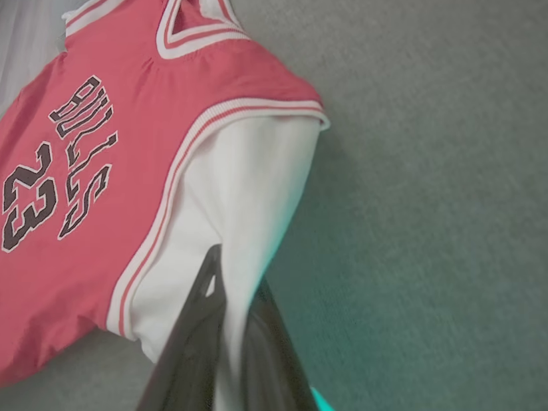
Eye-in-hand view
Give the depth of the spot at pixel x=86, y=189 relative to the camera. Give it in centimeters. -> 22.5 centimeters
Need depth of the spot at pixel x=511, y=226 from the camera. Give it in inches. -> 5.5 inches
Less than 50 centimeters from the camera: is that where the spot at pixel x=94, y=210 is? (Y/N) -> Y
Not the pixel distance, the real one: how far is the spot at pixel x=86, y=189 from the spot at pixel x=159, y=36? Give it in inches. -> 4.9 inches
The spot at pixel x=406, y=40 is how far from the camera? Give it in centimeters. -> 17.6 centimeters
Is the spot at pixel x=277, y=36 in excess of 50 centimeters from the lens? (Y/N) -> N
